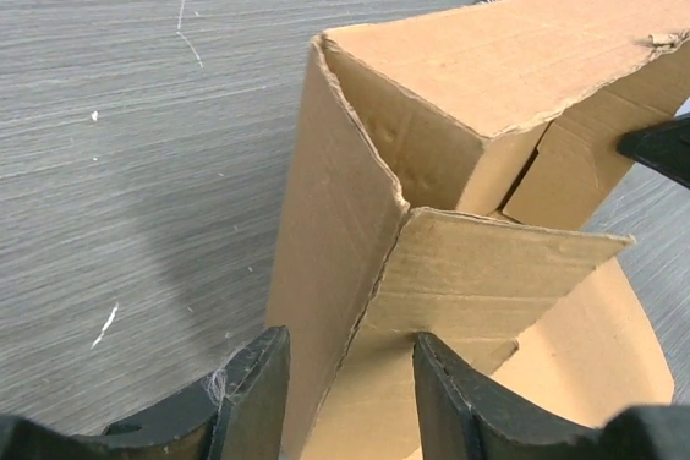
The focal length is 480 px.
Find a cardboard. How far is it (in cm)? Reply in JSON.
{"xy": [491, 110], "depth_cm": 11.8}
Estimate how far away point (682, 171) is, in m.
0.301
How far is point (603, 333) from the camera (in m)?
0.412
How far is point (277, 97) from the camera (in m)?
0.335
